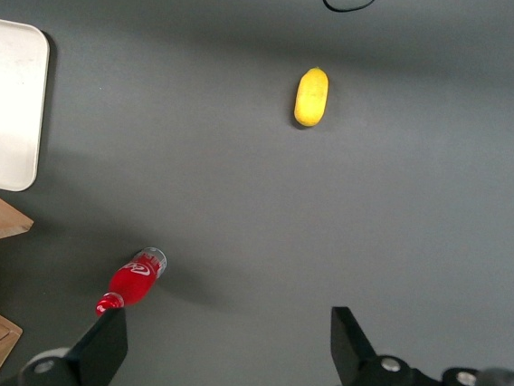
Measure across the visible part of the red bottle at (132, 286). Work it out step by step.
Actual size: about 4.9 cm
Edge pixels: (117, 271), (142, 296)
Size in the image = sqrt((142 - 117)^2 + (296 - 271)^2) = 35 px
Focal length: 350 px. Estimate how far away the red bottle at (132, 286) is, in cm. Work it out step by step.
Distance from the camera = focal length * actual size / size in the image = 350 * 4.9 / 35 = 49.0 cm
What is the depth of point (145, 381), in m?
0.63
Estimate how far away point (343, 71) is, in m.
0.56
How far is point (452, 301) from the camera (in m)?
0.61
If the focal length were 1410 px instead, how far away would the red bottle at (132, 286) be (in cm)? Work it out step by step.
Distance from the camera = focal length * actual size / size in the image = 1410 * 4.9 / 35 = 197.4 cm
